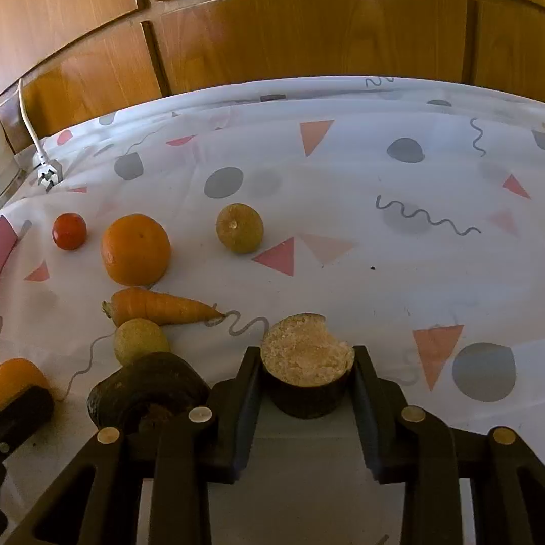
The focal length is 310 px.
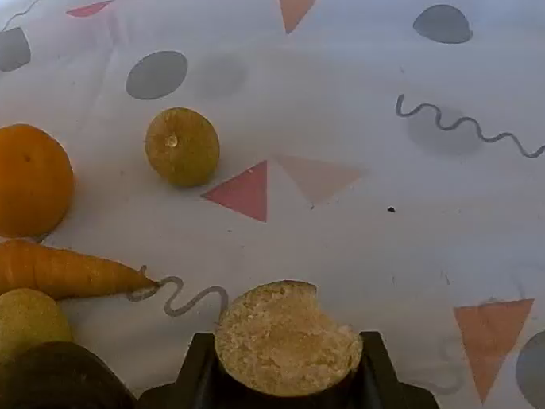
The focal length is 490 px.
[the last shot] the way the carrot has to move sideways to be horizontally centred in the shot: right.
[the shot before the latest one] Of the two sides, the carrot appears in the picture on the left.
